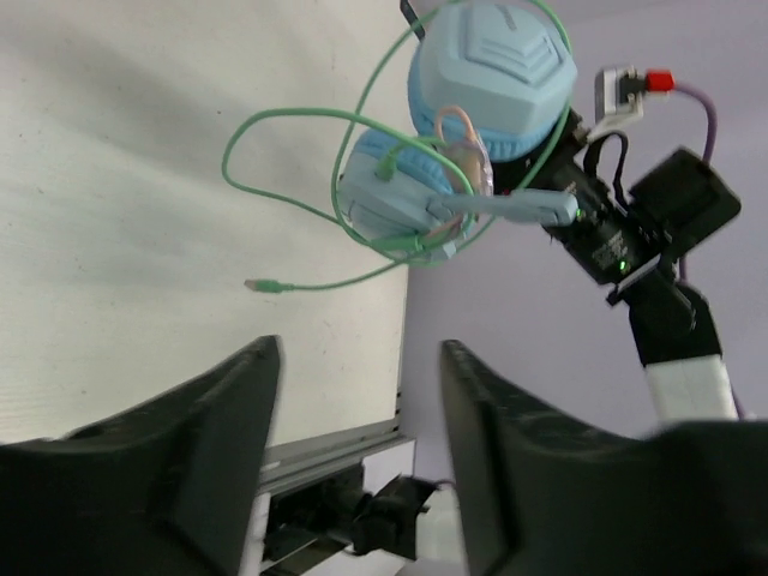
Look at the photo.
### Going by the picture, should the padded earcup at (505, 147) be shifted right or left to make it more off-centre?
right

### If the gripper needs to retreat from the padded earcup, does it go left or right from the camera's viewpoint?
left

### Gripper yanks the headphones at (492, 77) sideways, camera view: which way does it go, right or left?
left

